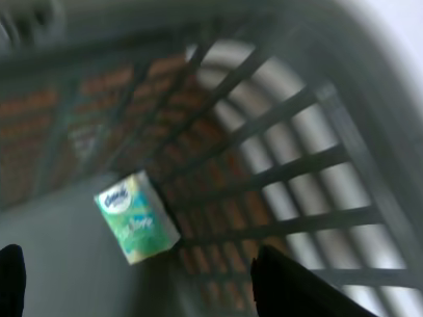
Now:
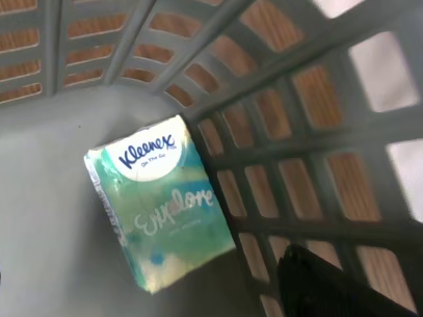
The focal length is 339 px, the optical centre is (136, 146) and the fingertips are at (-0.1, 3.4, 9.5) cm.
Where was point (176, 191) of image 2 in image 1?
[131, 219]
